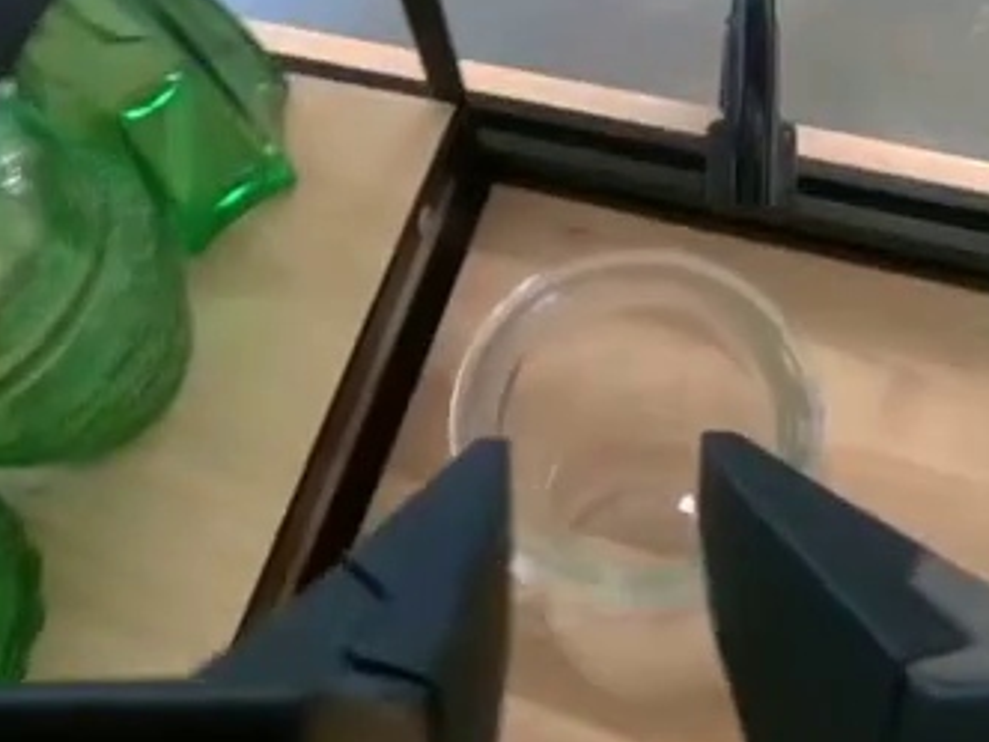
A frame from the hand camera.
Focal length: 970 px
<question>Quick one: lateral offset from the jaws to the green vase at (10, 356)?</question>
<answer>Roughly 107 mm to the left for the green vase at (10, 356).</answer>
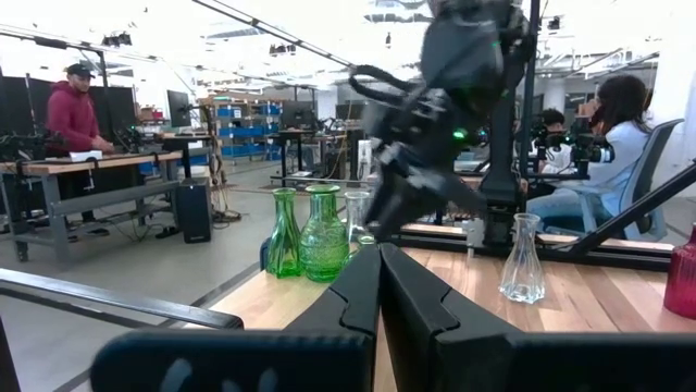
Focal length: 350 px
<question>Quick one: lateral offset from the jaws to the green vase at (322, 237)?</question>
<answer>Roughly 51 mm to the left for the green vase at (322, 237).</answer>
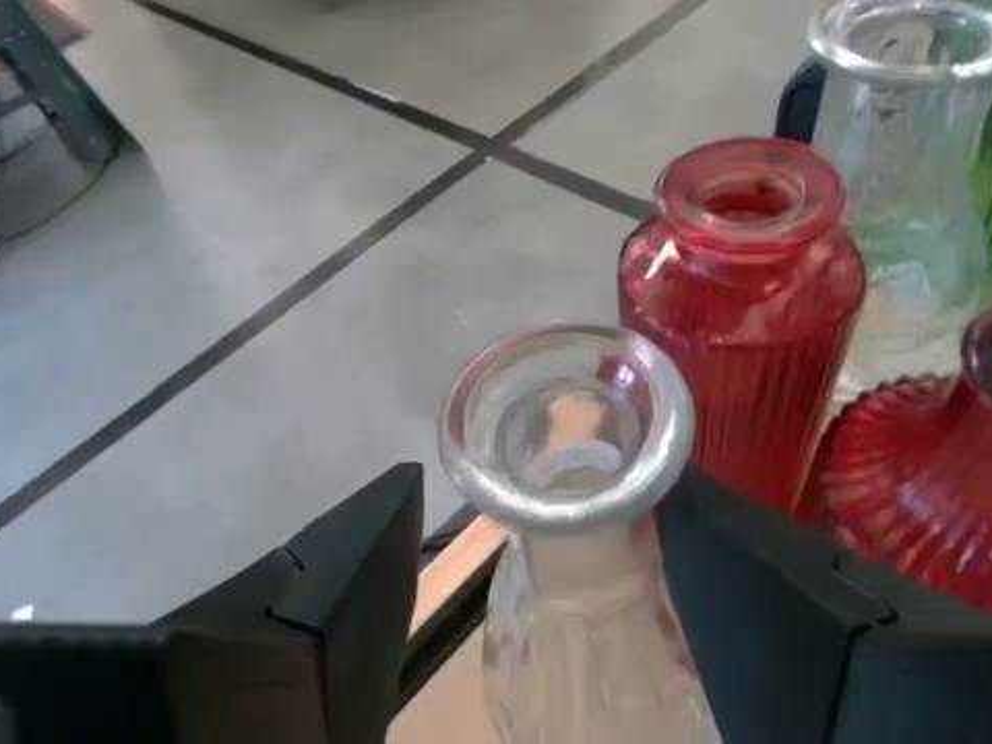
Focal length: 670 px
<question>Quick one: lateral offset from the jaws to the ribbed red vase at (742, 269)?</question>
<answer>Roughly 38 mm to the right for the ribbed red vase at (742, 269).</answer>
